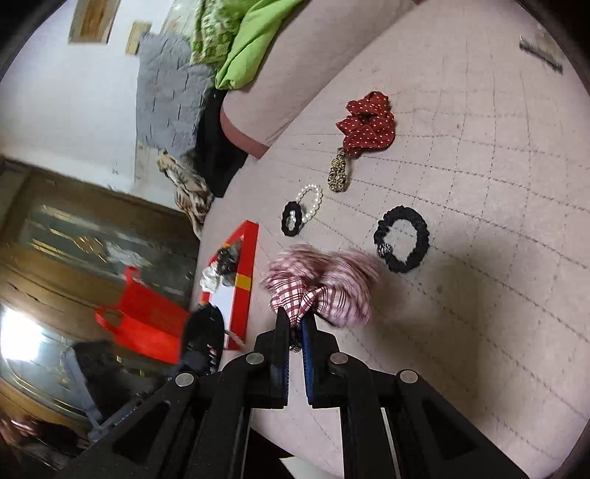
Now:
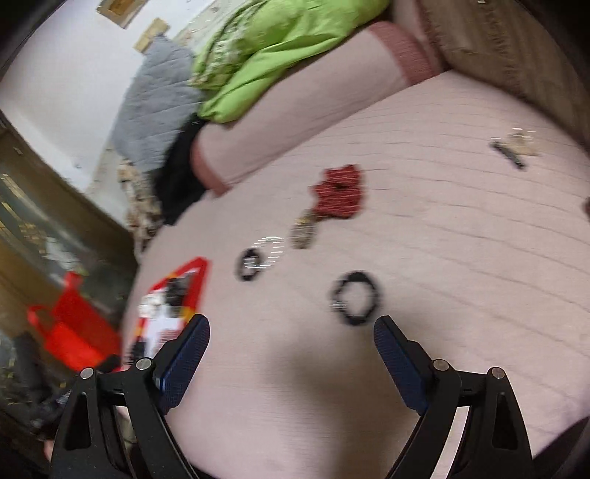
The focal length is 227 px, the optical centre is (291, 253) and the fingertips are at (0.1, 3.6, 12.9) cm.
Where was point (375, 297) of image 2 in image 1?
[426, 236]
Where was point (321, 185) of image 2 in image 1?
[348, 118]
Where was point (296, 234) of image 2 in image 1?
[332, 177]
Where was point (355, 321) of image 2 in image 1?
[409, 267]
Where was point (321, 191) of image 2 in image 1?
[349, 125]
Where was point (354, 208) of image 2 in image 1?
[386, 137]
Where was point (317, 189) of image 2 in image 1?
[345, 124]
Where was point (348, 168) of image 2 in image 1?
[372, 96]
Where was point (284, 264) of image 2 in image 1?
[326, 211]
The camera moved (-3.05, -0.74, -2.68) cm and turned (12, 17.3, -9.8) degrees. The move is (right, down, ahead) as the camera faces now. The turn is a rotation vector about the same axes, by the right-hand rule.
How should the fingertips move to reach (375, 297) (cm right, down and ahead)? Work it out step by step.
Same point in image 1: (426, 236)
Lens distortion: too large to triangulate
Depth ≈ 21.1 cm
Right of the camera ≈ 8.3 cm
Down from the camera ≈ 4.3 cm
From the fingertips = (right, down, depth) - fingertips = (8.3, 4.3, 21.1) - (0.1, 3.6, 12.9) = (8.2, 0.7, 8.2) cm
Is that point where the fingertips would close? no
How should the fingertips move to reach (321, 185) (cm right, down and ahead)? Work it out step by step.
Same point in image 1: (348, 118)
Lens distortion: too large to triangulate
Depth ≈ 31.6 cm
Right of the camera ≈ 4.4 cm
Down from the camera ≈ -10.0 cm
From the fingertips = (right, down, depth) - fingertips = (4.4, -10.0, 31.6) - (0.1, 3.6, 12.9) = (4.3, -13.6, 18.7) cm
Is that point where the fingertips would close? no
